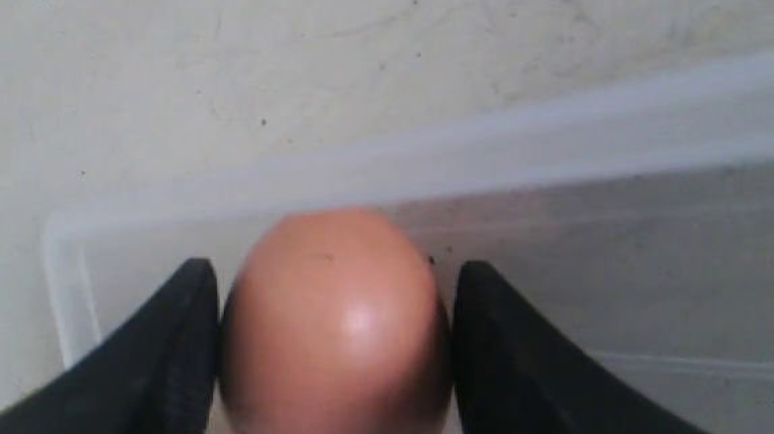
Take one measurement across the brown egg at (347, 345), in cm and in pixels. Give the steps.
True size ~ 3.7 cm
Opposite edges: (223, 345), (448, 345)
Size in pixels = 448 - 223 = 225 px
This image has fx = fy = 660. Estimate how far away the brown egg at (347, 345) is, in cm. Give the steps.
Depth = focal length * true size / size in pixels = 660 * 3.7 / 225 = 10.9 cm
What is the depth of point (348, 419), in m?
0.10
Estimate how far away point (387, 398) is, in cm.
10.0
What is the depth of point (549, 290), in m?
0.12
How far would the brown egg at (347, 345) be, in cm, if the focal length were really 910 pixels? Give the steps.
Depth = focal length * true size / size in pixels = 910 * 3.7 / 225 = 15.0 cm
